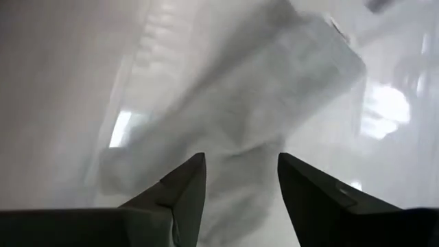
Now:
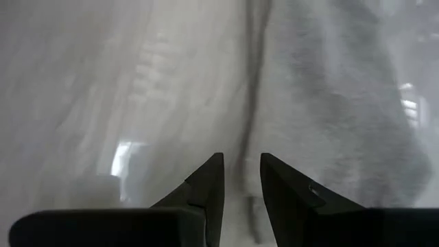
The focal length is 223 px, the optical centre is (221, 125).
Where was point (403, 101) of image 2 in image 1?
[366, 93]
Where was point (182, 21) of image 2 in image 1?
[206, 20]
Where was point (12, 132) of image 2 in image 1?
[93, 93]
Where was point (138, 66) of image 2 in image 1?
[174, 53]
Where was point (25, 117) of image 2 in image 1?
[100, 84]
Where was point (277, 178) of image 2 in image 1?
on the gripper
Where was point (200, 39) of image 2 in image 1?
[219, 35]
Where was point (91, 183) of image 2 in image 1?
[142, 131]
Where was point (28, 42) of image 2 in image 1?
[101, 31]
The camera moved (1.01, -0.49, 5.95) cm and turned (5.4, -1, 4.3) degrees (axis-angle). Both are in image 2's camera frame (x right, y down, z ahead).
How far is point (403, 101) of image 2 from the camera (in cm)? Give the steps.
In image 1: (366, 93)
Lens distortion: small
Corrected for the turn = (366, 93) rotated by (-5.4, 1, -4.3) degrees = (368, 103)
Parallax in x = 368 - 403 = -35 px
Pixels from centre = 368 - 221 = 147 px
Depth = (focal length * move right - pixels from centre * move ahead) / parallax = (223 * 1.01 - 147 * 5.95) / (-35) = (225.23 - 874.65) / (-35) = -649.42 / (-35) = 18.6 cm
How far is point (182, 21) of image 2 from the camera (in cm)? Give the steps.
In image 1: (206, 20)
Lens distortion: small
Corrected for the turn = (206, 20) rotated by (-5.4, 1, -4.3) degrees = (204, 46)
Parallax in y = 46 - 21 = 25 px
Pixels from centre = 46 - 125 = -79 px
Depth = (focal length * move down - pixels from centre * move ahead) / parallax = (223 * (-0.49) - (-79) * 5.95) / 25 = (-109.27 - (-470.05)) / 25 = 360.78 / 25 = 14.4 cm
